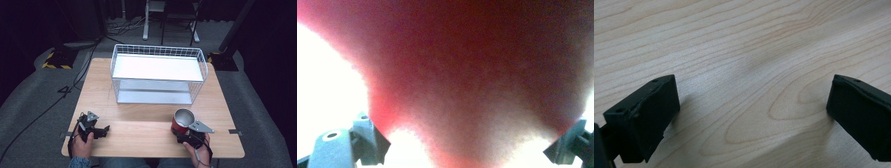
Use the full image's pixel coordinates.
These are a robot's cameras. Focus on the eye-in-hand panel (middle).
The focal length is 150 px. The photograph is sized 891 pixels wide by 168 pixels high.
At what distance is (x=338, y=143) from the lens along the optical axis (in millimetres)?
62

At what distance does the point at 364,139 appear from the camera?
0.07m

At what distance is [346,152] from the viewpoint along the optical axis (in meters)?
0.06

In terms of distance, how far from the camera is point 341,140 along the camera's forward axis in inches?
2.51

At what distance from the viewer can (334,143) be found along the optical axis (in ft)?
0.20

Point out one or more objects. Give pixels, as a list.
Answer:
- cup [465, 70]

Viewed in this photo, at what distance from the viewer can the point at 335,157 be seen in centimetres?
5.5

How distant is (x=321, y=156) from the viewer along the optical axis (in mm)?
56
